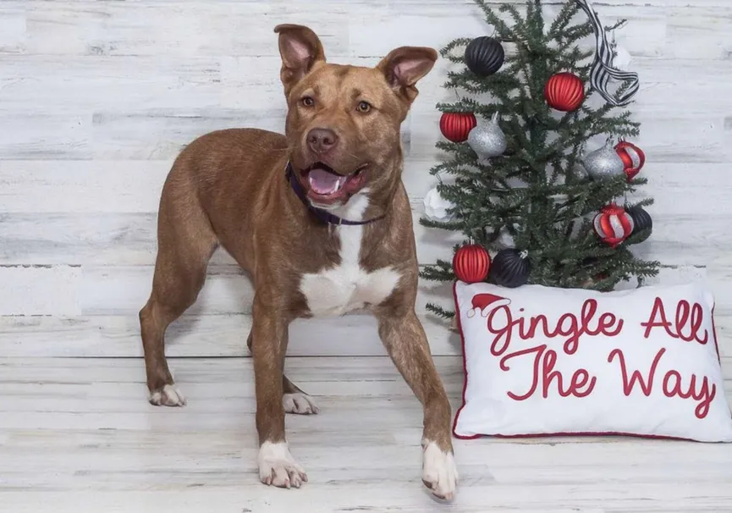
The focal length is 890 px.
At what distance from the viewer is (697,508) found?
2.32 meters

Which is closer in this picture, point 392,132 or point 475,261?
point 392,132

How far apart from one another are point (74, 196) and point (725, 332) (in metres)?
2.74

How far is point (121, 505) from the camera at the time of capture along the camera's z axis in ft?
7.46

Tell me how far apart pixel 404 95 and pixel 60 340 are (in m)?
1.91

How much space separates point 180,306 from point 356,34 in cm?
126

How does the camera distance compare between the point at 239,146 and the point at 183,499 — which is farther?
the point at 239,146

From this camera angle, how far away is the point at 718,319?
3754 mm

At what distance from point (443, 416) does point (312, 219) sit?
2.17ft

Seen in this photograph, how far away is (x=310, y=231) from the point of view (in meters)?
2.52

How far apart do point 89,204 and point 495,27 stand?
1.73m

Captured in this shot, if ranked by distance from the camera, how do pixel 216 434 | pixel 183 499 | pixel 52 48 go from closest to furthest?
pixel 183 499, pixel 216 434, pixel 52 48

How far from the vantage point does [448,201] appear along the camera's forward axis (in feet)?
10.3

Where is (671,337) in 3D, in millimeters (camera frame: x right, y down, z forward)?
(959, 254, 2805)

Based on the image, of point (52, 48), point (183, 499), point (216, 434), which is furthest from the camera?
point (52, 48)

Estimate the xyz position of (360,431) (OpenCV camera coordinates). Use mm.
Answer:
(-19, 554, 2834)

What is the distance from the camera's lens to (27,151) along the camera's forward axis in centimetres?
351

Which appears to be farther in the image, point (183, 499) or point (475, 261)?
point (475, 261)

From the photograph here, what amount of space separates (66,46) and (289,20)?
866 millimetres

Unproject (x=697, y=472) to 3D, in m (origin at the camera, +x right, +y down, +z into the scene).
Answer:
(0.94, 0.61, 2.53)

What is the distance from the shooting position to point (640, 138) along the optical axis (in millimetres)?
3584

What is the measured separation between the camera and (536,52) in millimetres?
3070

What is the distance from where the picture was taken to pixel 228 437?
2.75 meters
